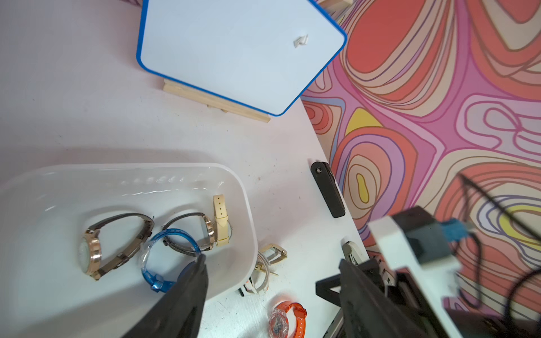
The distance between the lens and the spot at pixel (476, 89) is 42 cm.
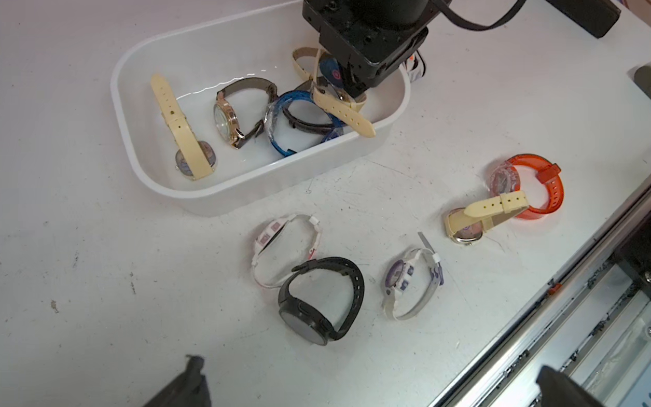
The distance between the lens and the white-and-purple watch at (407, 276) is 28 cm.
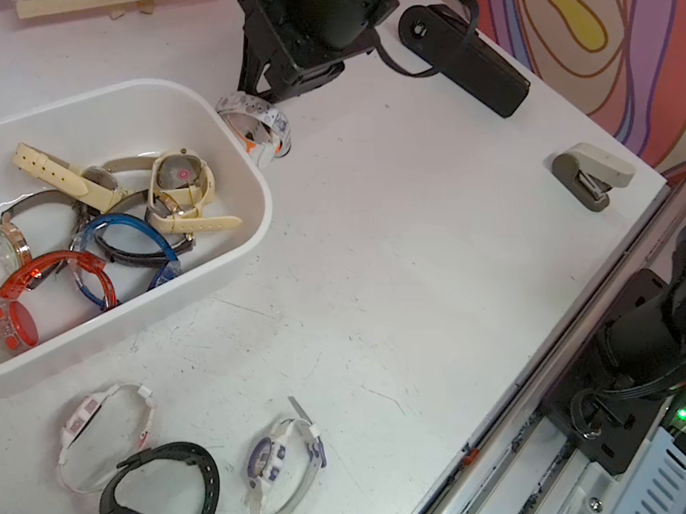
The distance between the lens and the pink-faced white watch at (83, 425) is 26 cm.
